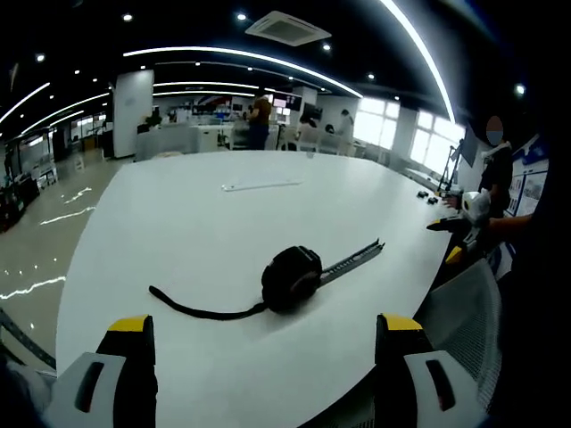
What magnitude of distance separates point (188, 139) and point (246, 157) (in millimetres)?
444

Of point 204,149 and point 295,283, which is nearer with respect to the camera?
point 295,283

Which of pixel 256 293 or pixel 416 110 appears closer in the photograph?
pixel 256 293

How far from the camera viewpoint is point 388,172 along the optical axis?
1.477m

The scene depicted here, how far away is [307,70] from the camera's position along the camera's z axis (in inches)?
141.66

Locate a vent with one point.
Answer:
(287, 27)

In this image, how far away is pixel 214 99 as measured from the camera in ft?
16.747

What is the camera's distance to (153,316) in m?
0.208

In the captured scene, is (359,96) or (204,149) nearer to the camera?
(204,149)

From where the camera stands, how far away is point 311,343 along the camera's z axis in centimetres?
21.5

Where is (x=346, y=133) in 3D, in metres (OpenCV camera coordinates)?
(1.817, -2.335, 4.059)

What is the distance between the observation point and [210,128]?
9.144 ft

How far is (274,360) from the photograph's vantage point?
19.1 cm

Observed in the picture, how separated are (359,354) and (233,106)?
667.8 centimetres

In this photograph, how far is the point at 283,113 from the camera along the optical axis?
141.97 inches

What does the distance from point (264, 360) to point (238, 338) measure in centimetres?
4.5

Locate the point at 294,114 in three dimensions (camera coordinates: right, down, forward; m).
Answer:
(0.475, -2.526, 3.707)

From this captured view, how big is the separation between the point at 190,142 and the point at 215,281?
1108 millimetres
